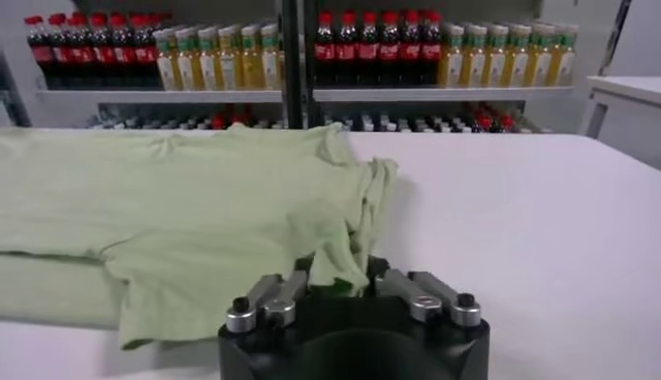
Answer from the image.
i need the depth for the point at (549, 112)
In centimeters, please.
Approximately 116.9 cm

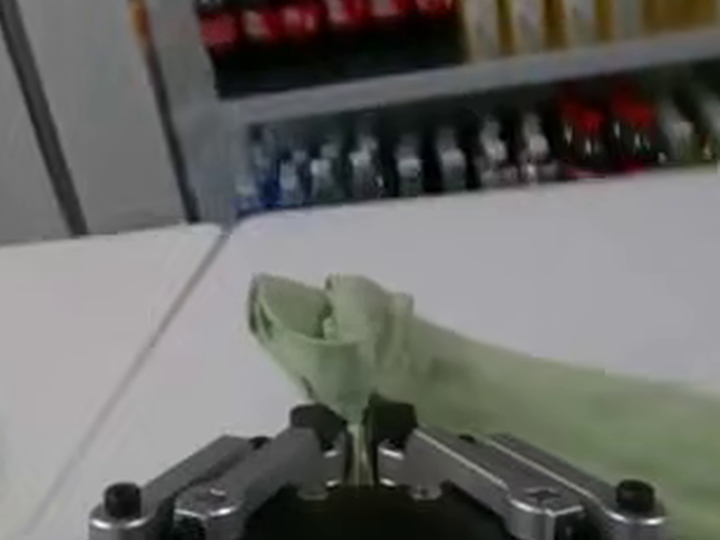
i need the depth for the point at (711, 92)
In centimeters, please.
Approximately 136.2 cm

